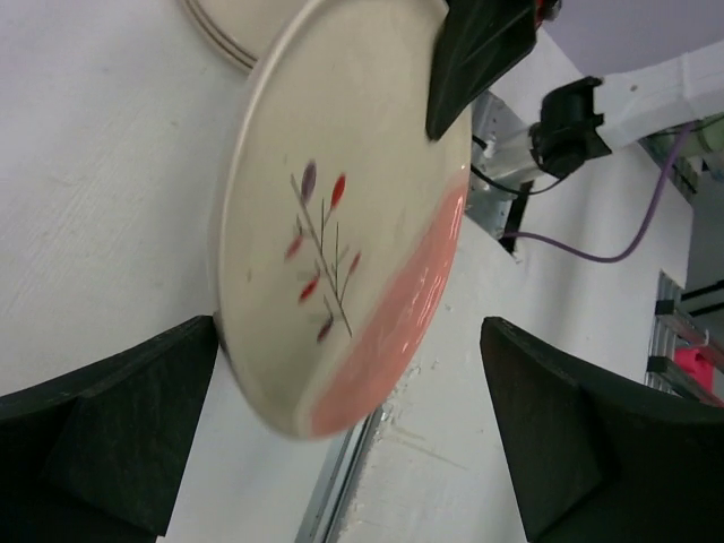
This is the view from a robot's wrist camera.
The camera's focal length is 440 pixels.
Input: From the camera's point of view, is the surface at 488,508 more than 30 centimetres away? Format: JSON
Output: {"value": true}
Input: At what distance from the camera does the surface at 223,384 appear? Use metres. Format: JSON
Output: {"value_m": 0.380}
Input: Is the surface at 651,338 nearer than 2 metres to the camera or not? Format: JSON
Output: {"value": true}
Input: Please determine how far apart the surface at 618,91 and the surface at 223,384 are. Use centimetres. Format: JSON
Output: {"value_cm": 47.2}
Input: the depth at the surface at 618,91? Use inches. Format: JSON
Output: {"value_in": 17.3}
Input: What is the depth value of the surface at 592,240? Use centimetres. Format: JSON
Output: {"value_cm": 72.1}
